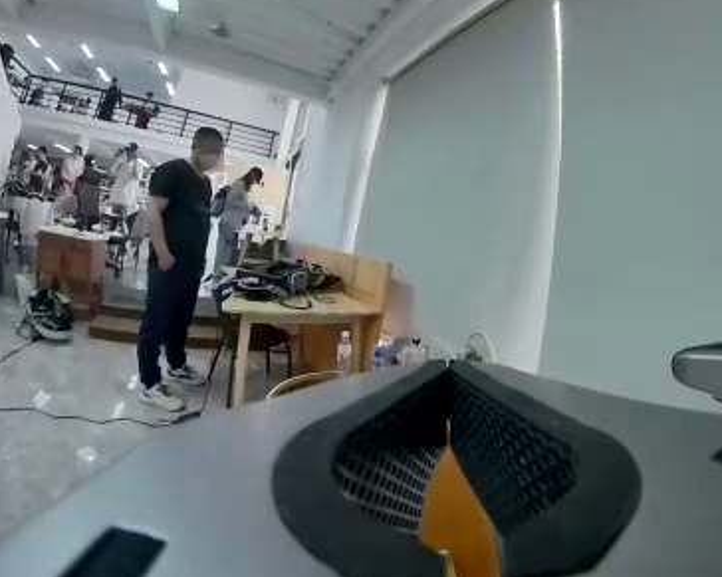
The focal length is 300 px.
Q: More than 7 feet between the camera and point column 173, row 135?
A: yes
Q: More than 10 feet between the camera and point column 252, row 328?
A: no
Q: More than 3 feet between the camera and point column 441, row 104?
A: yes
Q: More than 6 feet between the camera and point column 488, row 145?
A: no
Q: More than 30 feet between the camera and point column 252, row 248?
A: no
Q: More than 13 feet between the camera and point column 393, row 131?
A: no
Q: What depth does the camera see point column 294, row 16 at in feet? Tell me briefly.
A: About 6.0 feet.
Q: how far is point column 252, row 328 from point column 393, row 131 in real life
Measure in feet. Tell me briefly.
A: Straight line: 5.3 feet.
